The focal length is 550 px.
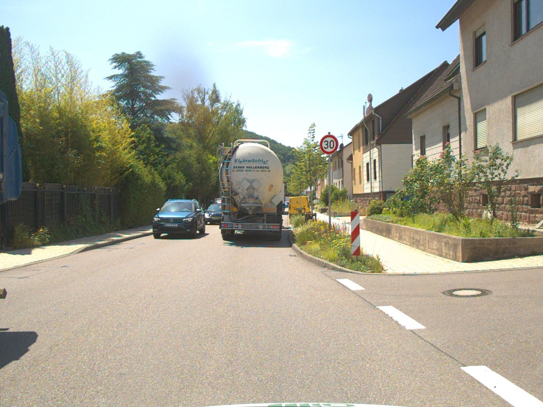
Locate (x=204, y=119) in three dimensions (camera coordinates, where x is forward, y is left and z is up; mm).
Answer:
(63640, 7802, 9245)

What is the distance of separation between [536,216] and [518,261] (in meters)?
3.61

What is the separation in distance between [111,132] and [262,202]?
9662mm

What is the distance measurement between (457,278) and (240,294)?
4.01 m

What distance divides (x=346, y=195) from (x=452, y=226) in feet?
133

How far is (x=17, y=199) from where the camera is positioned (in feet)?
23.0

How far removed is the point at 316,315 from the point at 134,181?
22640 millimetres

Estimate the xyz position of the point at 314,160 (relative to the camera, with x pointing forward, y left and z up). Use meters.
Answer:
(25.38, -1.99, 1.88)

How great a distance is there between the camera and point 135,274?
11950 millimetres

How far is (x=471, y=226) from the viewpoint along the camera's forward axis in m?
12.9

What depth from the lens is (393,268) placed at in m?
12.1

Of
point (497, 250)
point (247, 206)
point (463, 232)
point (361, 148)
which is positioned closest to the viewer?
point (497, 250)

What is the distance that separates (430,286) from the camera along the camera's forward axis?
952 cm

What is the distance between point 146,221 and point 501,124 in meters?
21.4

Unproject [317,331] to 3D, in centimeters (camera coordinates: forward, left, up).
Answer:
(658, -55, -147)

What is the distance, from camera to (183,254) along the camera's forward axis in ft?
55.0

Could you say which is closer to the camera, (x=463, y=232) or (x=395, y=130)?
(x=463, y=232)

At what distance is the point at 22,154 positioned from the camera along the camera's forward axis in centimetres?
707

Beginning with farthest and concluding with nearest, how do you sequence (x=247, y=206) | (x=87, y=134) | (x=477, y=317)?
1. (x=87, y=134)
2. (x=247, y=206)
3. (x=477, y=317)

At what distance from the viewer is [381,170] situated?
37885 millimetres

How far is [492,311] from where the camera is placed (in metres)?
7.24

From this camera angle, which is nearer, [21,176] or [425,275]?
[21,176]

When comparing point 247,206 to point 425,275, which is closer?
point 425,275
